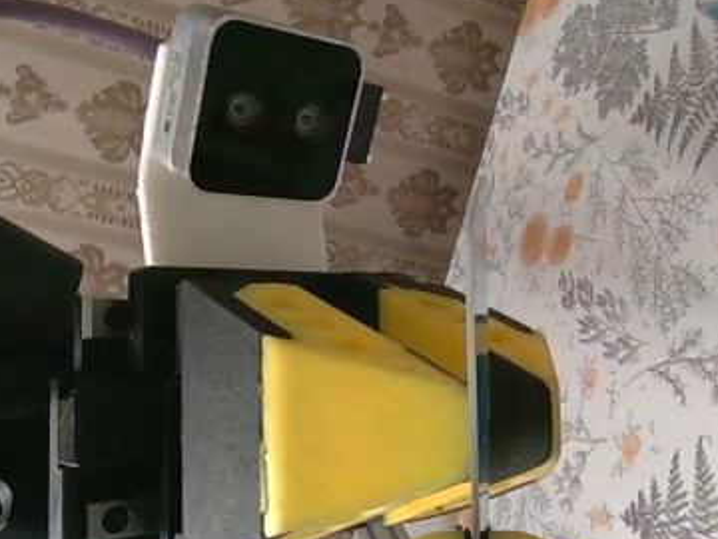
How far is the surface at <212, 298> to the surface at <358, 420>? Reply in plain English. Roughly 4.1 centimetres.
What's the camera's distance to the surface at <178, 204>? Reply in plain English. 19.3 centimetres or so.
If I'm looking through this camera, how far away is the surface at <499, 66>? Reply in plain English. About 73.2 centimetres from the camera.
So how far is the surface at <499, 66> from the surface at <260, 274>? Reply in plain English. About 59.3 centimetres, straight-line.
Tell me if the surface at <100, 204> is beyond 100 centimetres from the camera. Answer yes or no. No
Is the surface at <212, 298> or the surface at <397, 448> the nearer one? Reply in plain English. I'd say the surface at <397, 448>.
What's the depth of the surface at <260, 274> in this frame? Reply in plain English. Maybe 19.4 centimetres.
